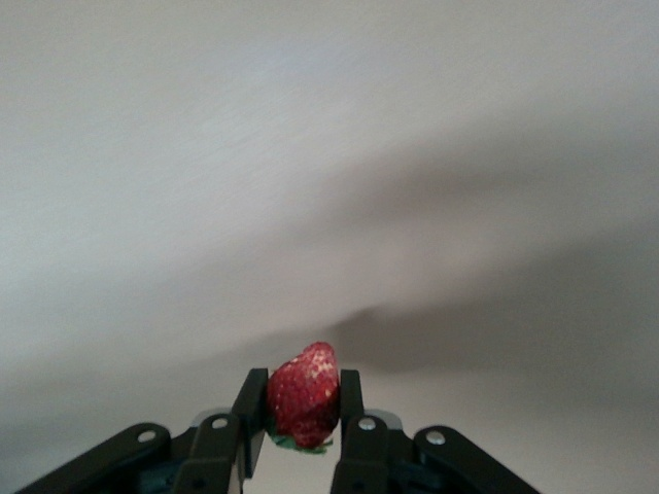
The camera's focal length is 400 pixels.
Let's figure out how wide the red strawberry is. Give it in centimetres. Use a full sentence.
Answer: Measured across, the red strawberry comes to 2.5 cm.
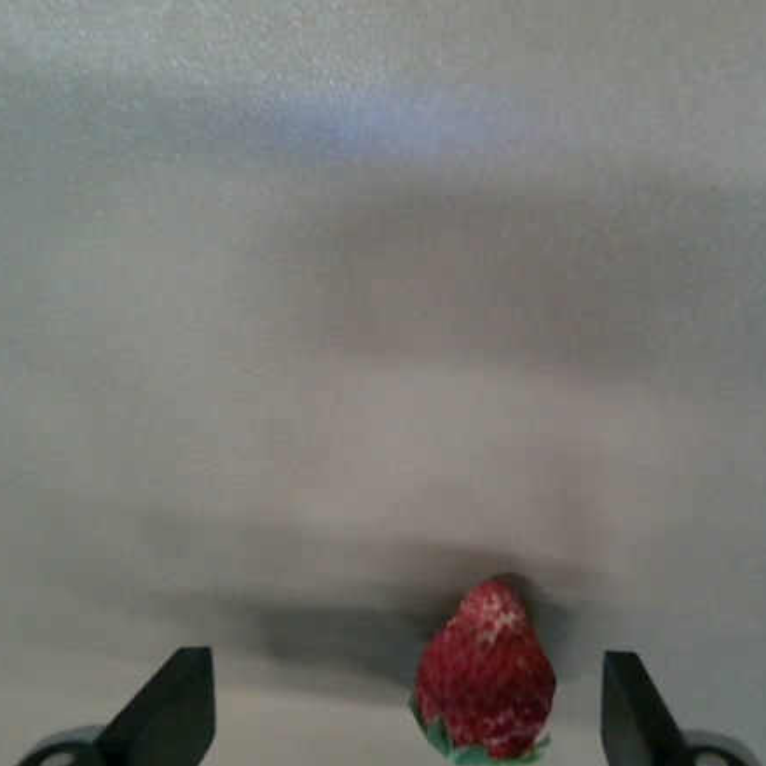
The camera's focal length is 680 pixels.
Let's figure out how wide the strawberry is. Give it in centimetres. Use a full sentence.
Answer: Measured across, the strawberry comes to 3.0 cm.
